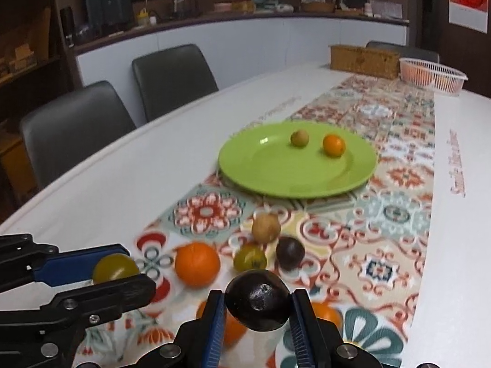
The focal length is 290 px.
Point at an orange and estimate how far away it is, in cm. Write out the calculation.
Position in the image: (198, 262)
Opposite edges: (190, 242), (204, 286)
Apparent size = sqrt((204 - 190)^2 + (286 - 242)^2) = 46 px
True size ≈ 3.9 cm
Distance from the camera = focal length * true size / apparent size = 290 * 3.9 / 46 = 24.6 cm
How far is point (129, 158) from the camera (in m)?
0.471
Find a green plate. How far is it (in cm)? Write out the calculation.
Position in the image: (259, 158)
Opposite edges: (218, 159), (376, 159)
Apparent size = 376 - 218 = 158 px
True size ≈ 21.5 cm
Distance from the camera = focal length * true size / apparent size = 290 * 21.5 / 158 = 39.5 cm
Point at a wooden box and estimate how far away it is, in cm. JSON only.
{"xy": [349, 58], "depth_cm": 88.3}
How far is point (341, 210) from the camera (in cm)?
31.1
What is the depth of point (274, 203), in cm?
33.0
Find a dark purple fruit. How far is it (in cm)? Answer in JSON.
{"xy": [257, 297], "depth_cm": 10.8}
